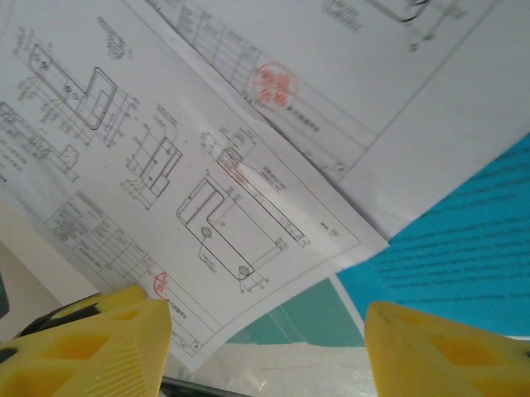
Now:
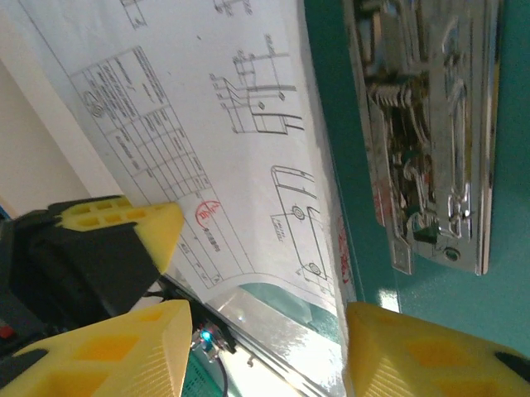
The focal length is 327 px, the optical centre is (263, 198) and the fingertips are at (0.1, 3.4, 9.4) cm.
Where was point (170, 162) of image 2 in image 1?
[121, 255]
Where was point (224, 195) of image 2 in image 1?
[165, 264]
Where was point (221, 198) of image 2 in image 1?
[165, 268]
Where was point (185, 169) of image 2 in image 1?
[133, 256]
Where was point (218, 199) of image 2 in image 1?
[163, 270]
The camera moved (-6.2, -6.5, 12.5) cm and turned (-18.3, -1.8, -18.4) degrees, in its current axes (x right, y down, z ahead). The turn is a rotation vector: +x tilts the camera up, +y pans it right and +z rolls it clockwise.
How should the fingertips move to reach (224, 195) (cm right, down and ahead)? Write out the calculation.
Same point in image 1: (165, 264)
Lens distortion: small
Without the rotation = (165, 264) rotated by (18.3, 1.8, 18.4) degrees = (177, 128)
Disparity in y = 128 - 195 = -67 px
Pixels from centre = 128 - 198 = -70 px
Depth = (focal length * move down - pixels from centre * move ahead) / disparity = (327 * (-6.5) - (-70) * 12.5) / (-67) = (-2125.5 - (-875)) / (-67) = -1250.5 / (-67) = 18.7 cm
Right of the camera = (x - centre x) * depth / focal length = (224 - 263) * 18.7 / 327 = -2.2 cm
Down from the camera = (y - centre y) * depth / focal length = (195 - 198) * 18.7 / 327 = -0.2 cm
From the fingertips = (right, down, depth) - fingertips = (-2.2, -0.2, 18.7) - (0.1, 3.4, 9.4) = (-2.3, -3.6, 9.3) cm
Would closing now pinch that exact spot? no
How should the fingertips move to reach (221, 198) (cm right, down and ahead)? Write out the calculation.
Same point in image 1: (165, 268)
Lens distortion: small
Without the rotation = (165, 268) rotated by (18.3, 1.8, 18.4) degrees = (176, 131)
Disparity in y = 131 - 198 = -67 px
Pixels from centre = 131 - 198 = -67 px
Depth = (focal length * move down - pixels from centre * move ahead) / disparity = (327 * (-6.5) - (-67) * 12.5) / (-67) = (-2125.5 - (-837.5)) / (-67) = -1288 / (-67) = 19.2 cm
Right of the camera = (x - centre x) * depth / focal length = (221 - 263) * 19.2 / 327 = -2.5 cm
Down from the camera = (y - centre y) * depth / focal length = (198 - 198) * 19.2 / 327 = 0.0 cm
From the fingertips = (right, down, depth) - fingertips = (-2.5, 0.0, 19.2) - (0.1, 3.4, 9.4) = (-2.6, -3.4, 9.8) cm
Would closing now pinch that exact spot? no
